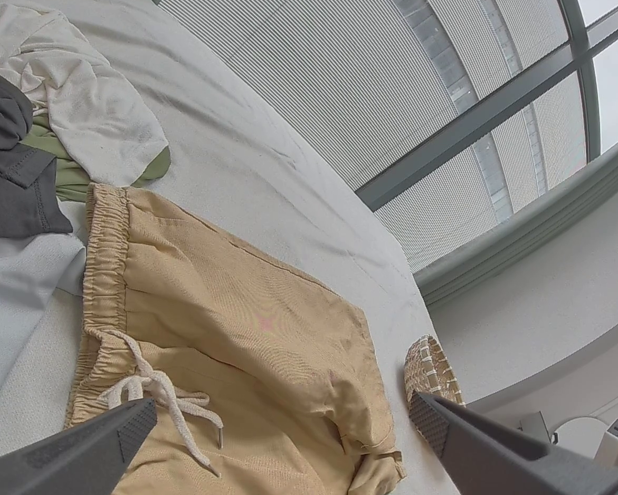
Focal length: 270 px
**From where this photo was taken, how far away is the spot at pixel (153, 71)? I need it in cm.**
approx. 39.9 cm

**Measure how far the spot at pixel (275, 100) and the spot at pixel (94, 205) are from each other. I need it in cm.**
approx. 112.3 cm

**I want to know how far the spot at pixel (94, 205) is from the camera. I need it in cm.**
approx. 17.3 cm

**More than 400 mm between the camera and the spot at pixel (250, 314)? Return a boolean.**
false

